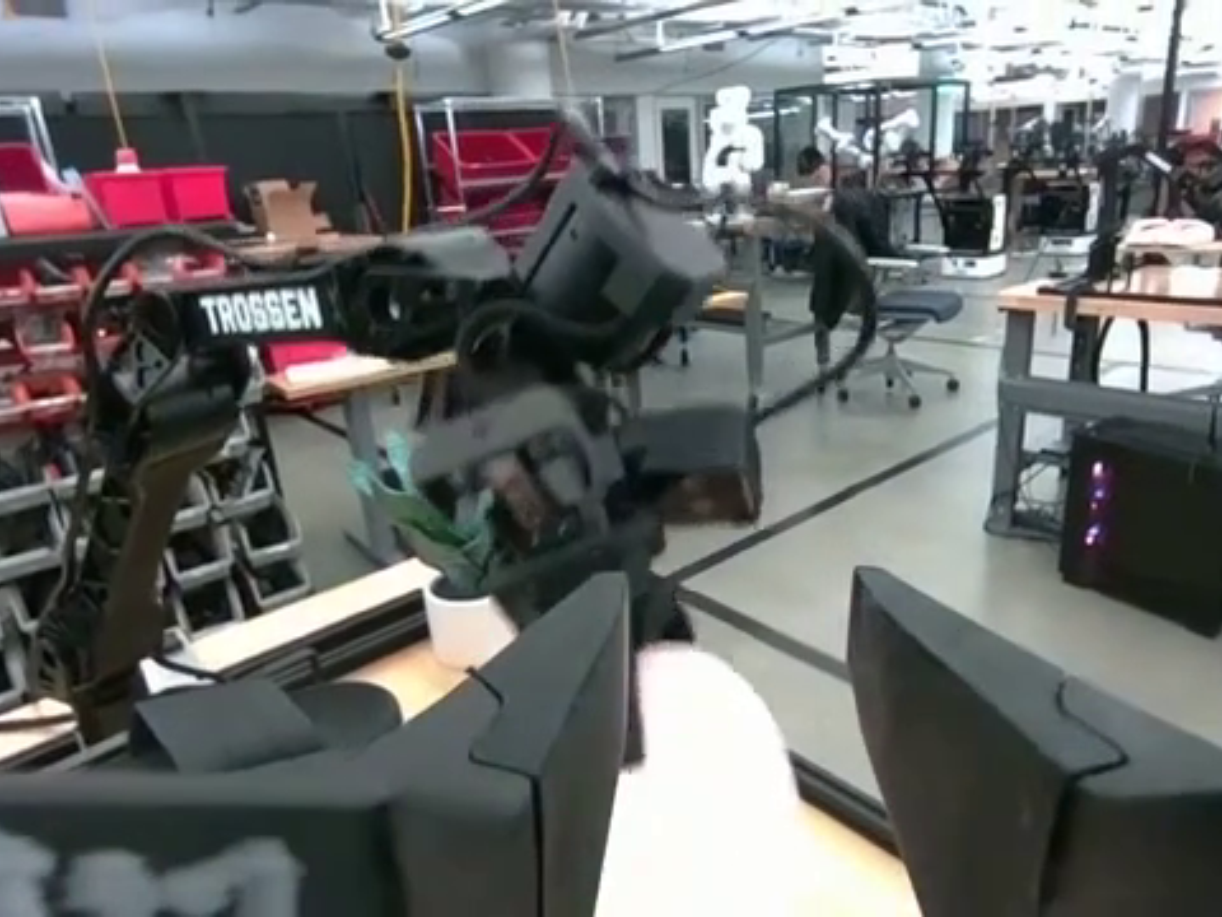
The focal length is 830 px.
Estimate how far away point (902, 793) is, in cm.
8.7
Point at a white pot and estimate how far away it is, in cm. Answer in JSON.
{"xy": [467, 622], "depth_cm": 79.7}
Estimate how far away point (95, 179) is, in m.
1.936
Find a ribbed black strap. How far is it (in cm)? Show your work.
Location: (220, 727)
Edges: (129, 742), (303, 716)
Size in pixels = √((303 - 129)² + (742 - 716)²) = 176 px
Physical size ≈ 9.2 cm
Depth = focal length × physical size / size in pixels = 830 × 9.2 / 176 = 43.4 cm
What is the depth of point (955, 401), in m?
4.228
